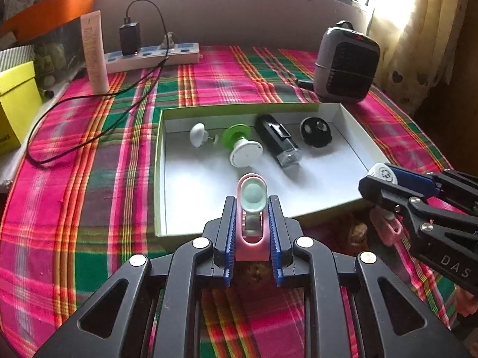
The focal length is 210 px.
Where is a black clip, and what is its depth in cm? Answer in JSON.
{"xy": [278, 140], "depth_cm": 22.2}
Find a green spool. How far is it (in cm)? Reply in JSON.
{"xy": [240, 140], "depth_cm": 20.3}
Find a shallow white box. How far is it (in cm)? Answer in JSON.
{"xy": [339, 115], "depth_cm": 28.1}
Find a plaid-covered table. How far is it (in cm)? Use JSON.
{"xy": [83, 190], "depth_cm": 16.2}
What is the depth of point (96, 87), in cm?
26.7
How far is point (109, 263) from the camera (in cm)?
12.3
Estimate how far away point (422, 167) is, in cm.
26.2
